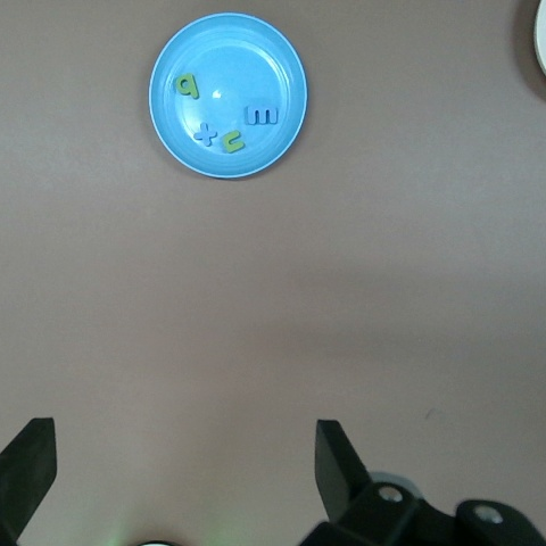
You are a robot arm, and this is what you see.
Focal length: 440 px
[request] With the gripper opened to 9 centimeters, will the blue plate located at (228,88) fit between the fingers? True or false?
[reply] False.
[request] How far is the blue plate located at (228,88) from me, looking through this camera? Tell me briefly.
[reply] Along the camera's viewing axis, the blue plate located at (228,88) is 57.1 centimeters out.
